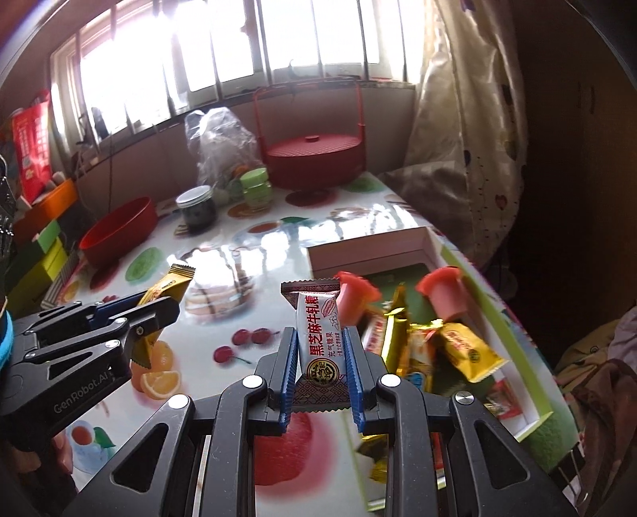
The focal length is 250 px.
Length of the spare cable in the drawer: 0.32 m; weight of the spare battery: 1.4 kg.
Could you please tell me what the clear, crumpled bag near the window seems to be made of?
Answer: Thin clear plastic
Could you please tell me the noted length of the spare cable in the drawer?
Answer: The spare cable in the drawer is noted as 0.32 m long.
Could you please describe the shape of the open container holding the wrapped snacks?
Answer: It is a rectangular, shallow open box.
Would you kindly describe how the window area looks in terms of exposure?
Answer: The window is overexposed, with bright daylight washing out the view outside.
depth from camera for the snack box near (491, 321)
A rough figure will do. Reply in plain English.
Answer: It's 17 centimeters away.
For this image, determine the depth of the white sesame candy near (318, 338). A rough figure will do. Reply in plain English.
Answer: Approximately 11 centimeters.
